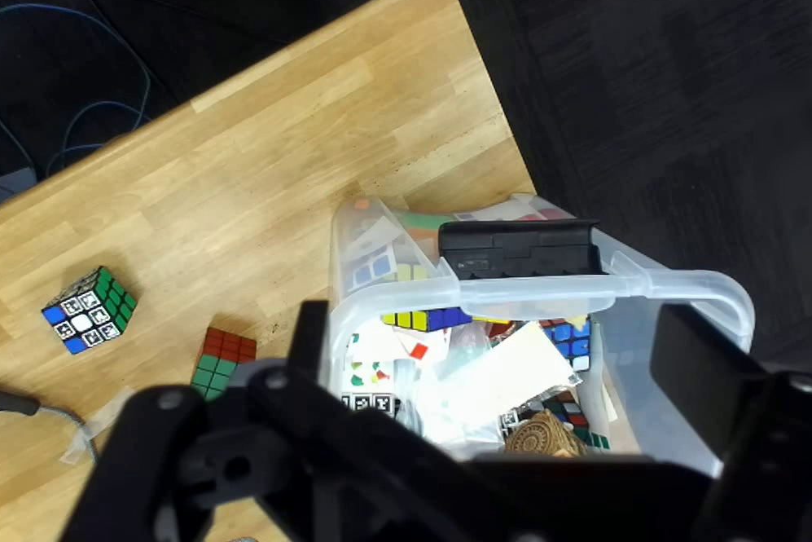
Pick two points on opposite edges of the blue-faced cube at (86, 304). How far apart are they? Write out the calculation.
Real span ≈ 6.2 cm
Edges: (72, 284), (111, 338)
Span in the image = √((111 − 72)² + (338 − 284)²) = 67 px
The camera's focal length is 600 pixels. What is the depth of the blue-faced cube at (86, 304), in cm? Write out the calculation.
Depth = focal length × real span ÷ span in the image = 600 × 6.2 ÷ 67 = 55.5 cm
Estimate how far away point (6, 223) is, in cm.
58.1
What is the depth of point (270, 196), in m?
0.61
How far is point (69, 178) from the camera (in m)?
0.57
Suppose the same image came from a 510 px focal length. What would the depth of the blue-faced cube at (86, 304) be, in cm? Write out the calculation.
Depth = focal length × real span ÷ span in the image = 510 × 6.2 ÷ 67 = 47.2 cm
